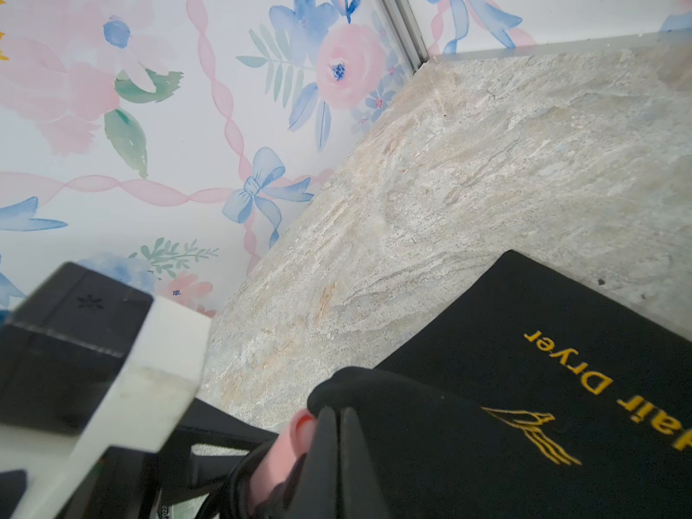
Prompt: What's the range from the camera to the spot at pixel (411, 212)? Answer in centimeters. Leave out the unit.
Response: 34.9

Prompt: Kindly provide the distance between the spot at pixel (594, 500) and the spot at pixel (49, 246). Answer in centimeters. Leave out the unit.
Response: 67.2

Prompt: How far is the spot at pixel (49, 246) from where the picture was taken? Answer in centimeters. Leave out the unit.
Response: 44.5

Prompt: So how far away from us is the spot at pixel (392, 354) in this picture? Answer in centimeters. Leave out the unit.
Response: 26.9

